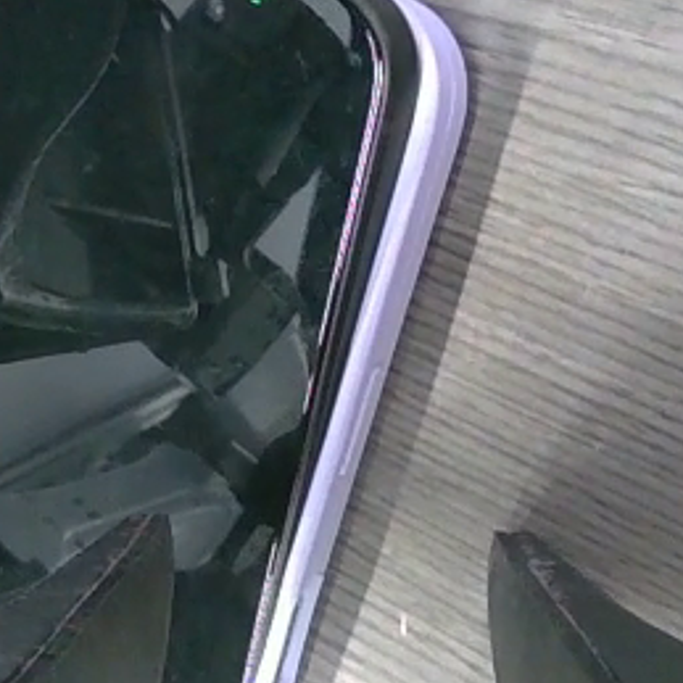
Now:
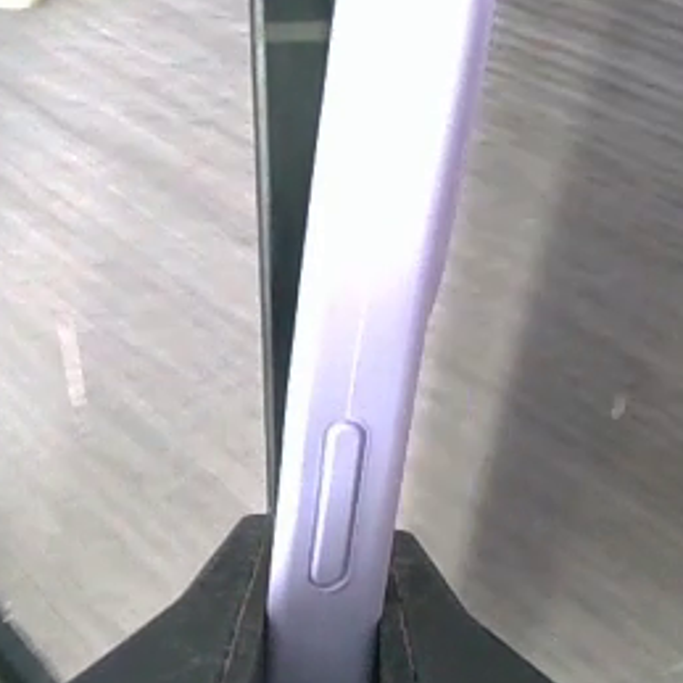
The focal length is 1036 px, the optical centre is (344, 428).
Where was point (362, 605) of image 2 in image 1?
moved
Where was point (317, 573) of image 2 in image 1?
moved
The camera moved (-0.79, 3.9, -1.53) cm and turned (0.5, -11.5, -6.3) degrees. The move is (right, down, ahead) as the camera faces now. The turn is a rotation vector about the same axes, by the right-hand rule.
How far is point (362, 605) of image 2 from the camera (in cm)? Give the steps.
Match in image 1: it moved, so can't triangulate
Estimated depth ≈ 9.7 cm
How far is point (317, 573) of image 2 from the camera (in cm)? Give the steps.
Match in image 1: it moved, so can't triangulate
Estimated depth ≈ 9.6 cm
